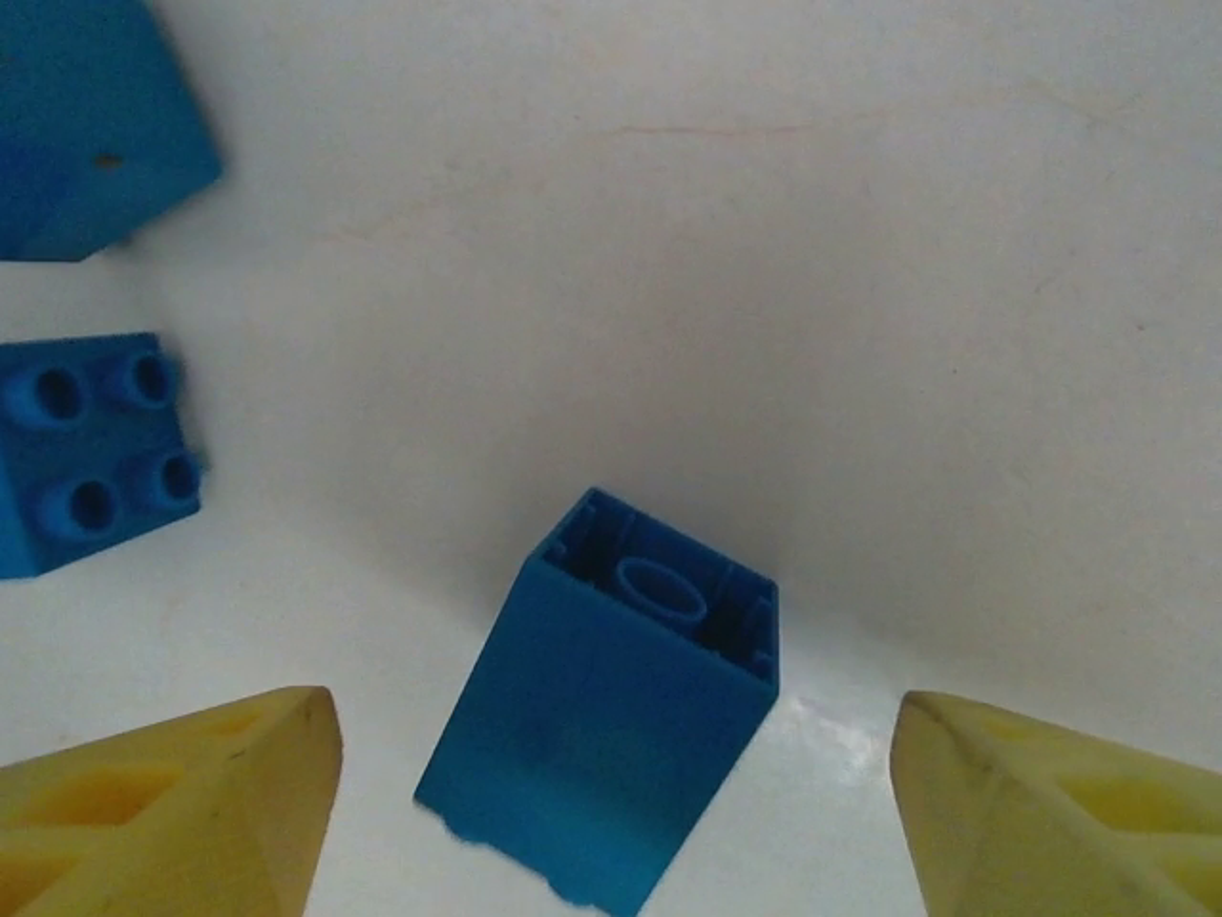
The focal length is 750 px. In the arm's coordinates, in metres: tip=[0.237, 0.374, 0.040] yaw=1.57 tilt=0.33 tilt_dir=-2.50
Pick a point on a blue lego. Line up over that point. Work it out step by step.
Blue lego: pixel (621, 686)
Spot straight below the gripper: (618, 726)
Offset right in the picture ≈ 0.002 m
Offset up in the picture ≈ 0.010 m
Picture right, in the arm's axes = (cos(yaw), sin(yaw)) = (cos(1.57), sin(1.57)) = (0.001, 1.000)
Picture up, in the arm's axes = (-sin(yaw), cos(yaw)) = (-1.000, 0.001)
Move = offset right × picture right + offset up × picture up = 0.002 × (0.001, 1.000) + 0.010 × (-1.000, 0.001) = (-0.010, 0.002) m
New position = tip + move = (0.237, 0.374) + (-0.010, 0.002) = (0.227, 0.376) m
Length of the move = √((-0.010)² + 0.002²) = 0.010 m
Lined up to begin with (within 0.02 m)? 0.010 < 0.02, so yes
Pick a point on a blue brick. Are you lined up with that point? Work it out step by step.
Blue brick: pixel (104, 134)
Spot straight below the gripper: (618, 726)
Offset right in the picture ≈ -0.065 m
Offset up in the picture ≈ 0.073 m
Picture right, in the arm's axes = (cos(yaw), sin(yaw)) = (cos(1.57), sin(1.57)) = (0.001, 1.000)
Picture up, in the arm's axes = (-sin(yaw), cos(yaw)) = (-1.000, 0.001)
Move = offset right × picture right + offset up × picture up = -0.065 × (0.001, 1.000) + 0.073 × (-1.000, 0.001) = (-0.073, -0.065) m
New position = tip + move = (0.237, 0.374) + (-0.073, -0.065) = (0.164, 0.309) m
Length of the move = √((-0.073)² + (-0.065)²) = 0.098 m
Lined up (within 0.02 m)? 0.098 ≥ 0.02, so no
